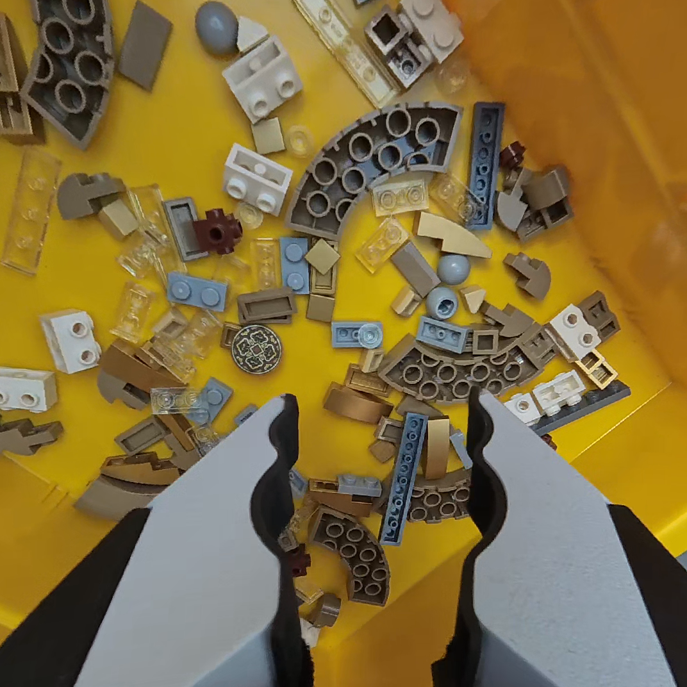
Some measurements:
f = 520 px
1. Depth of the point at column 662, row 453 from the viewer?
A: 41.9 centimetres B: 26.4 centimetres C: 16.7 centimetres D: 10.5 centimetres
C: 16.7 centimetres
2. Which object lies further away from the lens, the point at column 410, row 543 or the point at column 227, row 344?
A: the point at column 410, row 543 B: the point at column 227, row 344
A: the point at column 410, row 543
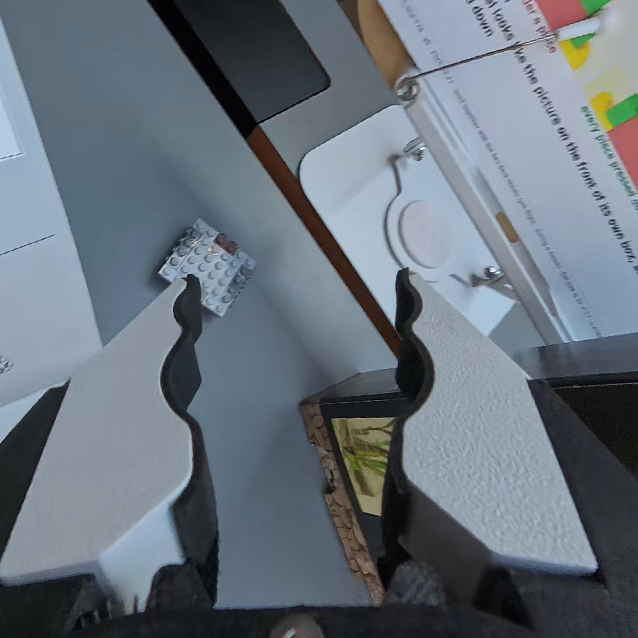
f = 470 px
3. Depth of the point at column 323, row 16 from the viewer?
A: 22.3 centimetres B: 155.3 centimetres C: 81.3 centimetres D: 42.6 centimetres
D: 42.6 centimetres
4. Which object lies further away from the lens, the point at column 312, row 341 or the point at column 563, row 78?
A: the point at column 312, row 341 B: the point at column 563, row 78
A: the point at column 312, row 341
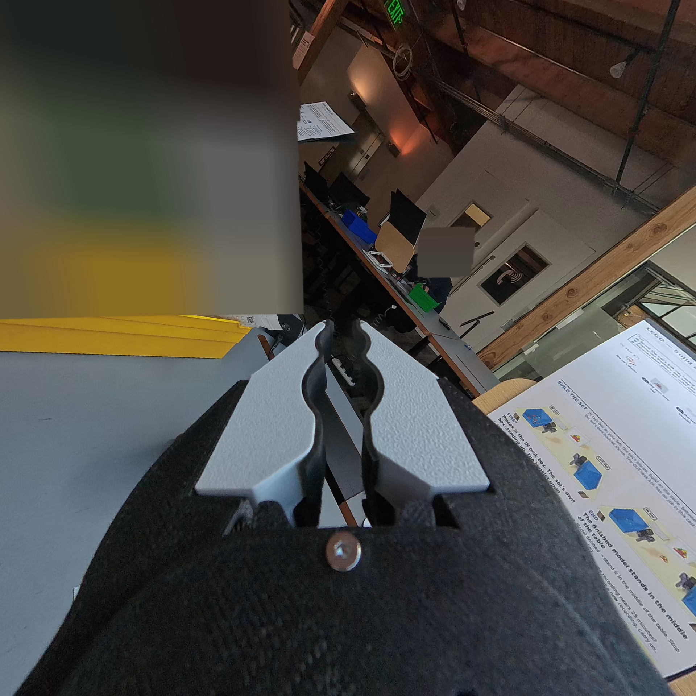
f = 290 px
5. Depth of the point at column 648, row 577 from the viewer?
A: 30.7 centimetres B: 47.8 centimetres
A: 30.7 centimetres
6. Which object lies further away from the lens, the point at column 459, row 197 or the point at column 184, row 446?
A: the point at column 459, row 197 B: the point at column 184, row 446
A: the point at column 459, row 197
